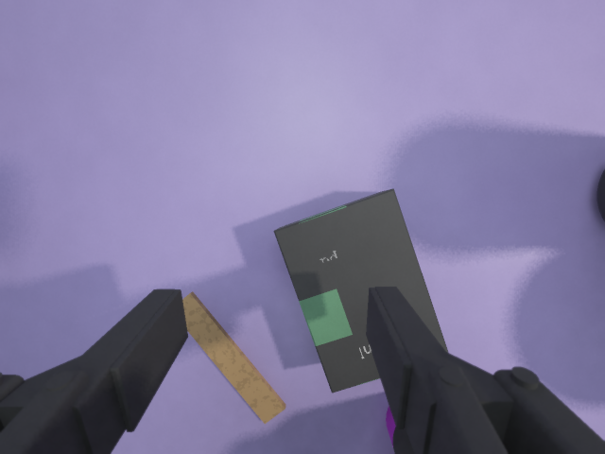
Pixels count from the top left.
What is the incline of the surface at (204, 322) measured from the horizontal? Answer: 0 deg
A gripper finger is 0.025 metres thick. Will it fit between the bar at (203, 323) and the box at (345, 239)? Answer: Yes
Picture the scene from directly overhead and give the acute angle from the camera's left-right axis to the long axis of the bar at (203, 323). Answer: 51 deg
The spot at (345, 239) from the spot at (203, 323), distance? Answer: 0.095 metres
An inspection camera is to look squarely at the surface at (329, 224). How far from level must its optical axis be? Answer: 90 deg
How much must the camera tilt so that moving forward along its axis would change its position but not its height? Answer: 85 deg
